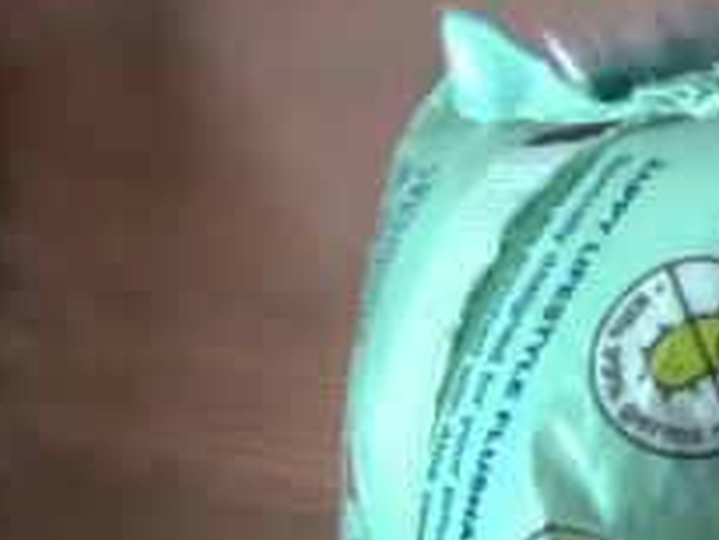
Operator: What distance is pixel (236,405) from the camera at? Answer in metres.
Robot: The depth is 0.314 m.
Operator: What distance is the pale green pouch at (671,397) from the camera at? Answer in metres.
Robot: 0.074 m.
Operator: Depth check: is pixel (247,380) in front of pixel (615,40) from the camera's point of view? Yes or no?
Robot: No.
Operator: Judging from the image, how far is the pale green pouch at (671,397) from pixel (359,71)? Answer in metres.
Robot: My estimate is 0.229 m.
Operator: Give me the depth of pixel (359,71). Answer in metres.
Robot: It's roughly 0.294 m from the lens.
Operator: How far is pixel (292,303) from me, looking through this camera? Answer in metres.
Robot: About 0.301 m.
